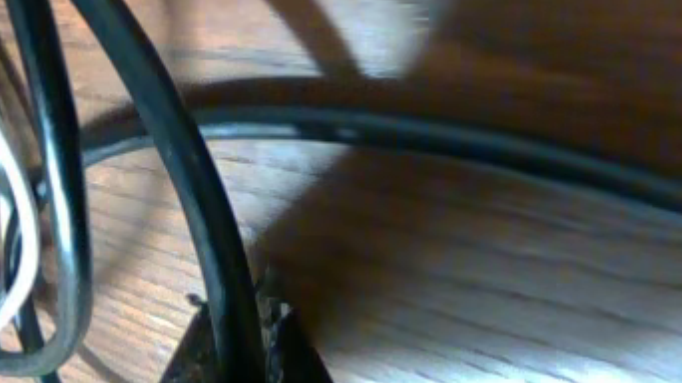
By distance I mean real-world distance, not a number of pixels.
direct distance pixel column 16, row 356–pixel column 230, row 104 - 2.7 inches
viewer distance to pixel column 487, row 28 - 2.4 inches
pixel column 16, row 356 depth value - 4.4 inches
pixel column 457, row 372 depth (from camera) - 3.4 inches
sensor-to-pixel column 226, row 56 distance - 2.9 inches
camera range to pixel column 519, row 250 - 2.9 inches
pixel column 230, row 104 distance from lens - 3.1 inches
